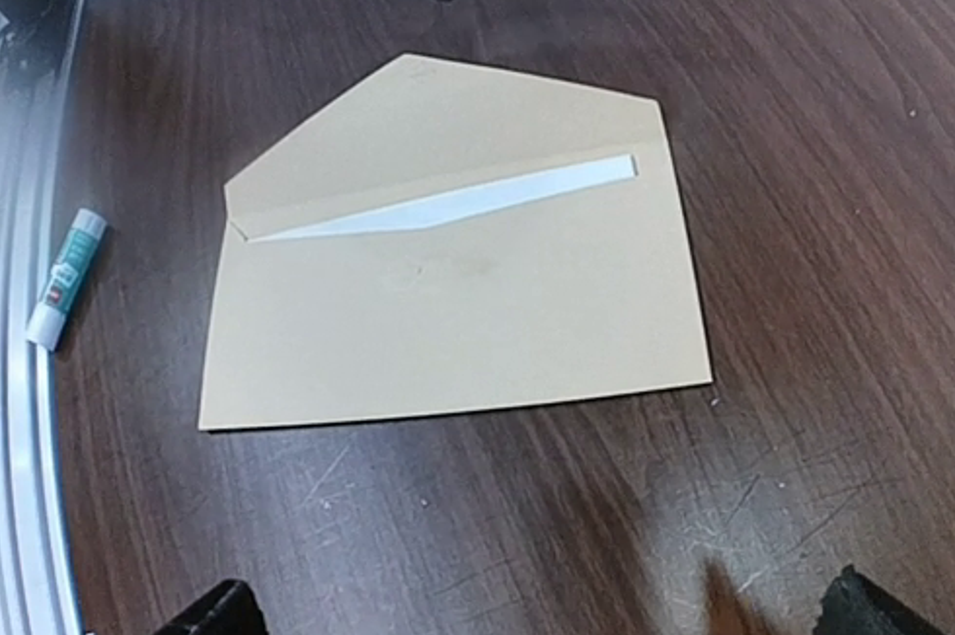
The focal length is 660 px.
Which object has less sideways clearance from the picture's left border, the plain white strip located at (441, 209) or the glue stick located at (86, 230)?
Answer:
the glue stick
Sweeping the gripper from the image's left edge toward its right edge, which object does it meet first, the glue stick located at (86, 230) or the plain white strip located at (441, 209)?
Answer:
the glue stick
